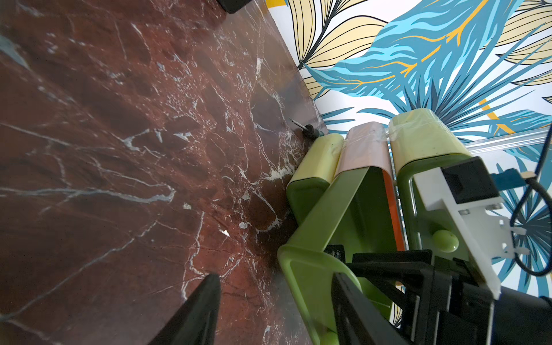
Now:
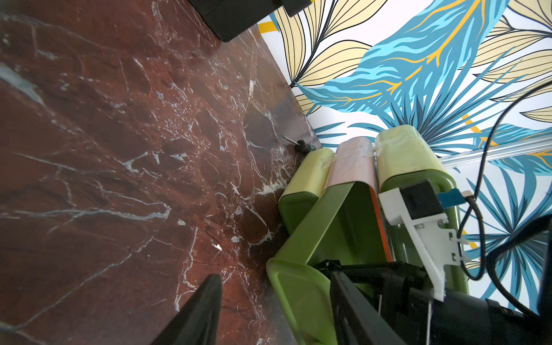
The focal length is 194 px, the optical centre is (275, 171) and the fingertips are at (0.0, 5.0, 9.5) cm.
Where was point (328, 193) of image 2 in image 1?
[341, 179]
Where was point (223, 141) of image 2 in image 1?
[230, 122]
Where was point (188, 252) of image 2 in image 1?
[194, 237]
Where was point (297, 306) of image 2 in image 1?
[307, 293]
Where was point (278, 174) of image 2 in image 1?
[286, 160]
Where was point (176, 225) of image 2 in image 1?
[181, 209]
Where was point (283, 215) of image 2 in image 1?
[291, 202]
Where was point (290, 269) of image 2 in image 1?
[304, 256]
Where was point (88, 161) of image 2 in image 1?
[83, 136]
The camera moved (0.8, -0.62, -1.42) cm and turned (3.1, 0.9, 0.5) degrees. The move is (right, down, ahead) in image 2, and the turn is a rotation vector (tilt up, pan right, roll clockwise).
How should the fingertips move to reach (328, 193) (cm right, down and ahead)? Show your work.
In image 1: (341, 179)
Lens distortion: small
Without the rotation = (341, 179) rotated by (-3.1, -0.9, -0.5) degrees = (338, 189)
Shift in x = 338 - 328 = 10 px
Pixels from centre = 338 - 275 = 63 px
Depth = (focal length * move right - pixels from centre * move ahead) / shift = (194 * 0.8 - 63 * (-1.42)) / 10 = (155.2 - (-89.46)) / 10 = 244.66 / 10 = 24.5 cm
Right of the camera: about 6.7 cm
Down from the camera: about 2.6 cm
From the fingertips = (right, down, depth) - fingertips = (6.7, 2.6, 24.5) - (0.0, 5.0, 9.5) = (6.7, -2.4, 15.0) cm
Between the fingers? no
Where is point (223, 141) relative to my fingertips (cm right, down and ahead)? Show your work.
In image 1: (230, 122)
Lens distortion: small
Without the rotation = (230, 122) rotated by (-3.1, -0.9, -0.5) degrees = (227, 133)
Shift in y = 133 - 141 = -8 px, too small to triangulate
Depth by eye: about 24.2 cm
Right of the camera: about -6.5 cm
Down from the camera: about -3.5 cm
From the fingertips = (right, down, depth) - fingertips = (-6.5, -3.5, 24.2) - (0.0, 5.0, 9.5) = (-6.5, -8.5, 14.7) cm
Between the fingers? no
